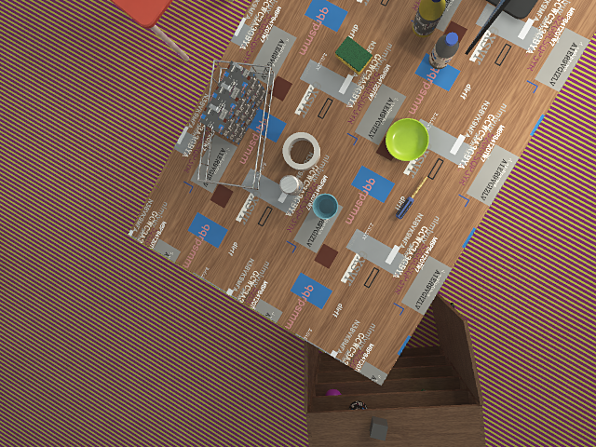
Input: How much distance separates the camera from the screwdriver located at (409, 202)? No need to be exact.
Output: Around 1.3 m.
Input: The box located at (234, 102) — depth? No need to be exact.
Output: Around 1.1 m.
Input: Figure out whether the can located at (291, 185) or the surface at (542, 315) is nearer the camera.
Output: The can located at (291, 185).
